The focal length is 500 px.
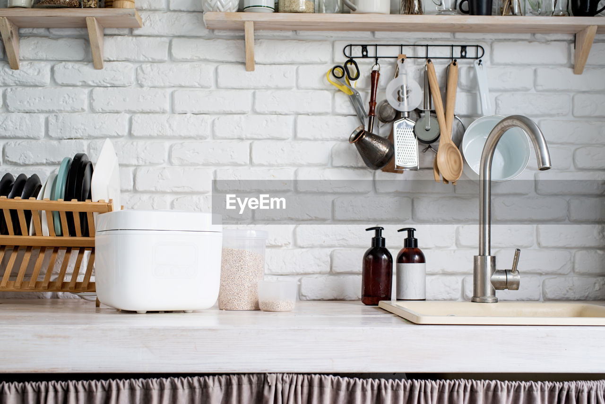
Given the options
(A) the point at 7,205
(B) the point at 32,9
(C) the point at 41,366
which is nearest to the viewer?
(C) the point at 41,366

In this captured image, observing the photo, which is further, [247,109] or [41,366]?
[247,109]

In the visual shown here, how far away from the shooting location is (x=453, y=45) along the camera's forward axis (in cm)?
153

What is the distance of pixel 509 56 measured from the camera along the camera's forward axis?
155 cm

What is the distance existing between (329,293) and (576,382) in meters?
0.70

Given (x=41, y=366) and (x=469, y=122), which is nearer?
(x=41, y=366)

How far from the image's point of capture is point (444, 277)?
4.93 ft

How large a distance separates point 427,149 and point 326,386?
33.5 inches

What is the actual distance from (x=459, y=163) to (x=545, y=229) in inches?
13.9

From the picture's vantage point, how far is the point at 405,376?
1.06 m

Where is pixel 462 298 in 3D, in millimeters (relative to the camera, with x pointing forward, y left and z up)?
(1498, -478, -288)

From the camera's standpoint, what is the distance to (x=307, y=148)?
1.51 m

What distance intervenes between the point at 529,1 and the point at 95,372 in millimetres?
1538

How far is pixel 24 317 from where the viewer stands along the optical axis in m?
0.96

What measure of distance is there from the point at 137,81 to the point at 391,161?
0.79 meters

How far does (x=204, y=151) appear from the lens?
4.90 feet

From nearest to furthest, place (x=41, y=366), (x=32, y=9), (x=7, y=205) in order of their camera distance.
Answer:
(x=41, y=366) → (x=7, y=205) → (x=32, y=9)

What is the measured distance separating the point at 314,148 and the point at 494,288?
64 centimetres

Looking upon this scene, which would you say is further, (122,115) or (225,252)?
(122,115)

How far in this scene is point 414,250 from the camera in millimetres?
1322

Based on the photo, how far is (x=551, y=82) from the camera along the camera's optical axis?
1.54 m

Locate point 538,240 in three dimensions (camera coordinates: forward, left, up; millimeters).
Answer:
(1521, -718, -117)

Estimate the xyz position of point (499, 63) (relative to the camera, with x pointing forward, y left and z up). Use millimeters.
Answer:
(1546, -609, 428)
